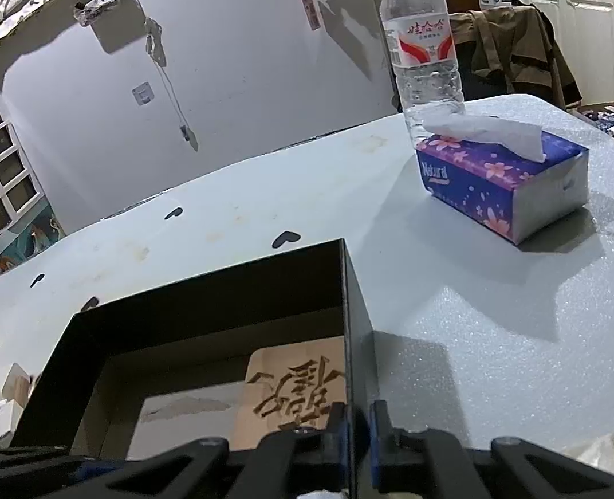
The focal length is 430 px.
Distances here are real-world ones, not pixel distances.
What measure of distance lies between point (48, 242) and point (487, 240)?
1.33 m

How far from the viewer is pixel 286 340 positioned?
25.6 cm

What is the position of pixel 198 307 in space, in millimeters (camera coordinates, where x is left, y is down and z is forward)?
(67, 34, 255)

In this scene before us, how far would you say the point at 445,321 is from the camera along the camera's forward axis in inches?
9.56

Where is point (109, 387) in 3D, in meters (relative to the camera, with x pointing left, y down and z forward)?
(0.146, 0.094, 0.274)

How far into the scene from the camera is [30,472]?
125mm

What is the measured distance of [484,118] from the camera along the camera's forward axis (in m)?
0.28

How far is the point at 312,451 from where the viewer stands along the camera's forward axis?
0.09m

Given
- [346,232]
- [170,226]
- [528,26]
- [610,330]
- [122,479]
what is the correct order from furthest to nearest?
1. [528,26]
2. [170,226]
3. [346,232]
4. [610,330]
5. [122,479]

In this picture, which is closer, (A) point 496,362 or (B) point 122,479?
(B) point 122,479

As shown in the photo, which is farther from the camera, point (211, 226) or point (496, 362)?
point (211, 226)

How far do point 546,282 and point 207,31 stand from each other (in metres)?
1.06

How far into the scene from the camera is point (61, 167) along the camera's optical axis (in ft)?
3.87

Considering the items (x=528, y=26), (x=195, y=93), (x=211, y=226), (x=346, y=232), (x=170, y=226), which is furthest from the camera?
(x=195, y=93)

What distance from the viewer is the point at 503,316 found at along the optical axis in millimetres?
230

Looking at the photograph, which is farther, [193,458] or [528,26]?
[528,26]

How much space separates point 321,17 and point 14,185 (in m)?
1.00

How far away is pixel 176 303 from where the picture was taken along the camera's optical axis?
255 millimetres

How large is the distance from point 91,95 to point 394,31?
1036 mm

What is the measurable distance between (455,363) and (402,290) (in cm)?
7.5

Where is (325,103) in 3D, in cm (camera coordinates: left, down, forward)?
(-4.2, -39.9, 112.4)

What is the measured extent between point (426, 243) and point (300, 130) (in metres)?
0.91

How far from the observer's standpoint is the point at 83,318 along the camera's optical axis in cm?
26.5
